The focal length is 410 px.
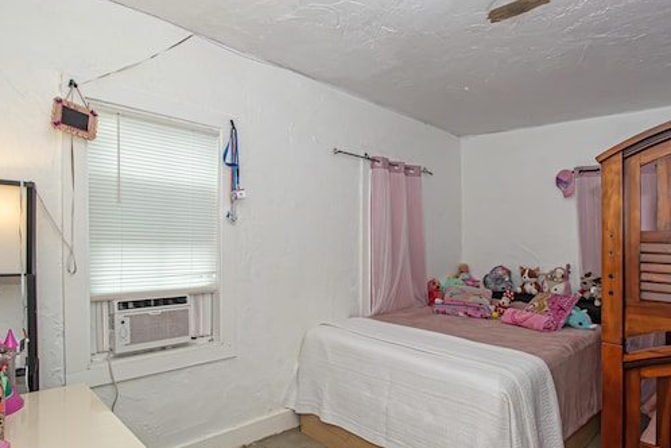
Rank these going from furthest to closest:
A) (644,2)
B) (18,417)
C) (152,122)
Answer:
(152,122)
(644,2)
(18,417)

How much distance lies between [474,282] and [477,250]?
446 millimetres

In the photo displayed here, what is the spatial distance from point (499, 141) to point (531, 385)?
2905mm

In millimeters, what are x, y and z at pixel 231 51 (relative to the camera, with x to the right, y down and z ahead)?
(-624, -1043, 2636)

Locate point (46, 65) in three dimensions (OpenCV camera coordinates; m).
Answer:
(-1.32, -0.72, 2.05)

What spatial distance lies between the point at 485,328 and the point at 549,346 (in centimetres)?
54

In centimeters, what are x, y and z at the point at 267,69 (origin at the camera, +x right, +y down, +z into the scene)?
(-43, -101, 281)

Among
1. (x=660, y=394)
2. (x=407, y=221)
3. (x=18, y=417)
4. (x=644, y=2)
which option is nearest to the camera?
(x=660, y=394)

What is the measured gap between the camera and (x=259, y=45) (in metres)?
2.57

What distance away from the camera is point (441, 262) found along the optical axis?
4128 mm

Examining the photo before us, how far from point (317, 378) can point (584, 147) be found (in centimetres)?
309

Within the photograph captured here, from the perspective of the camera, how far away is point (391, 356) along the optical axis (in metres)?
2.23

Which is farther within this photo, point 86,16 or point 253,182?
point 253,182

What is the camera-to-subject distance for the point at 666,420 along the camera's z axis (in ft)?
4.11

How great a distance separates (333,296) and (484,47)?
195 cm

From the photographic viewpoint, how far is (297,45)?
253 cm

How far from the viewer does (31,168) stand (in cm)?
199

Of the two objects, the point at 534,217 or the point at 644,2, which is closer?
the point at 644,2

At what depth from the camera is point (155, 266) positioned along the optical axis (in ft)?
7.76

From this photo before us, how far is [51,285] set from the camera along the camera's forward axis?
2018 millimetres

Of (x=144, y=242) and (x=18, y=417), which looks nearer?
(x=18, y=417)

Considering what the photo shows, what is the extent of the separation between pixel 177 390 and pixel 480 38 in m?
2.62

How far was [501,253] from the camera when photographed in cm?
406
